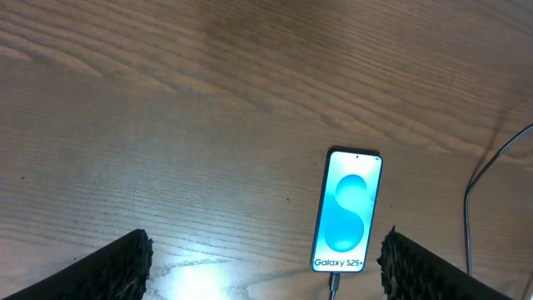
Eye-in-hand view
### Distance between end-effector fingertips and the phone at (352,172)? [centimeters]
26.2 centimeters

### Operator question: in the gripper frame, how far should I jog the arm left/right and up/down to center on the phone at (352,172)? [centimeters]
10.4 centimeters right, then 10.0 centimeters down

